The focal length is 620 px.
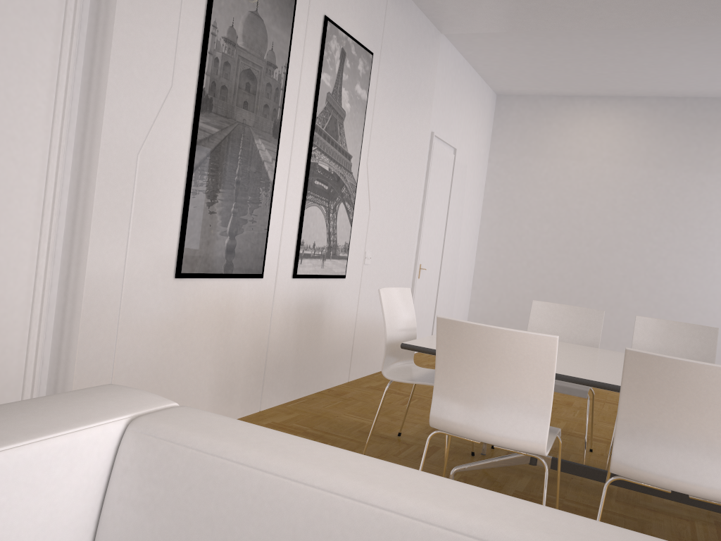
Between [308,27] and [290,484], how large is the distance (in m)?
3.64

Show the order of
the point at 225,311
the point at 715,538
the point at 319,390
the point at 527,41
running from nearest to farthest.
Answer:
the point at 715,538 < the point at 225,311 < the point at 319,390 < the point at 527,41

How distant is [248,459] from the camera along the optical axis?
911 millimetres

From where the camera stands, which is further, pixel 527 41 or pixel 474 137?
pixel 474 137

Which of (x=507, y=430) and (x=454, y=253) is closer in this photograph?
(x=507, y=430)

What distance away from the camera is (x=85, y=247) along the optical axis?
2.71 meters

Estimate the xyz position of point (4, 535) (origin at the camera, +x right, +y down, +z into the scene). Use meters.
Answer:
(-0.48, 0.37, 0.84)

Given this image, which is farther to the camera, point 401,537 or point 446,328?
point 446,328

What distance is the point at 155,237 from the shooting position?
3048 millimetres

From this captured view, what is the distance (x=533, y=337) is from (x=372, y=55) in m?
3.23

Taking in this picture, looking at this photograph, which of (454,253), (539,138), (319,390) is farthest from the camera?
(539,138)

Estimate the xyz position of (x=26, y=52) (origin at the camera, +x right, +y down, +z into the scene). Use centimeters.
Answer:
(-134, -82, 251)

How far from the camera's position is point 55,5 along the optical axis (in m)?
2.60

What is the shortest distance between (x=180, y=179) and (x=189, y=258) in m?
0.41

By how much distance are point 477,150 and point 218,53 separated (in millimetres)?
5618

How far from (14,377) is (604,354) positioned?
2.96m

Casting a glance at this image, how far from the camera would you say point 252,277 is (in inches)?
150

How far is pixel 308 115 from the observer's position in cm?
417

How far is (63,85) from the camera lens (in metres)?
2.65

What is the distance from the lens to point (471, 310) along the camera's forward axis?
29.5ft

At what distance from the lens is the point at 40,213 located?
2652 millimetres

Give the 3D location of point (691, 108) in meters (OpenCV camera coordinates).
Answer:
(4.16, -1.87, 7.85)

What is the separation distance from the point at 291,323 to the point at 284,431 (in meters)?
0.82
